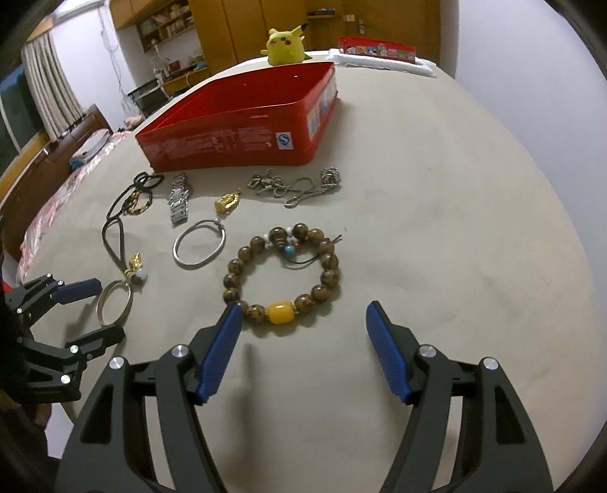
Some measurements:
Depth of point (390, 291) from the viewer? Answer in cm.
13.7 centimeters

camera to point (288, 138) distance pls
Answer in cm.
20.3 centimeters

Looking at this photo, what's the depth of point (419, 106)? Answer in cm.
30.9 centimeters

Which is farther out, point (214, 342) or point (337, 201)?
point (337, 201)

